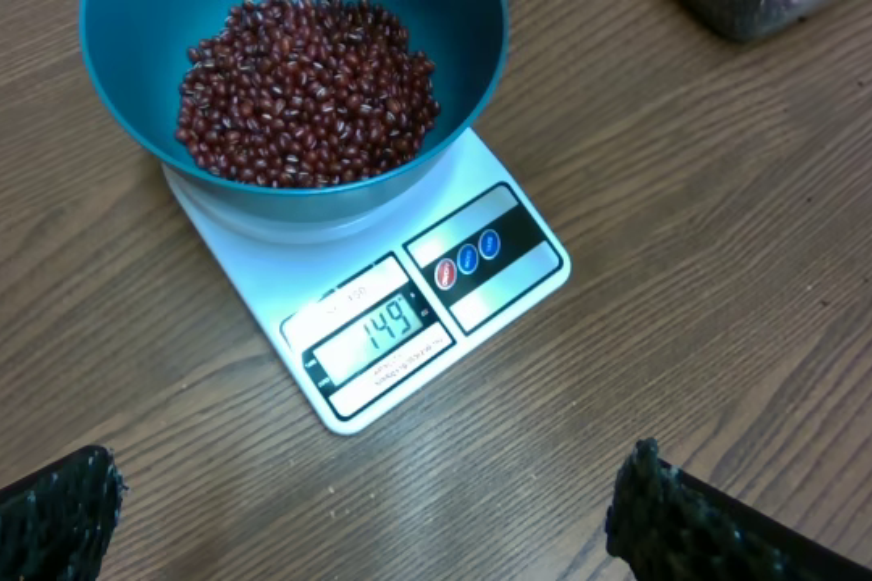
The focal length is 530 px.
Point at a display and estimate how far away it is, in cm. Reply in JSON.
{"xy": [378, 331], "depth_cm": 25.3}
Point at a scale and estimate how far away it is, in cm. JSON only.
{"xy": [378, 291], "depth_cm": 25.7}
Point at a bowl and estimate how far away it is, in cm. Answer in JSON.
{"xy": [138, 33], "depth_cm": 22.6}
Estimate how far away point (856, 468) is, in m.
0.27
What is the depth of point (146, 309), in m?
0.27
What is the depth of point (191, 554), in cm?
23.6
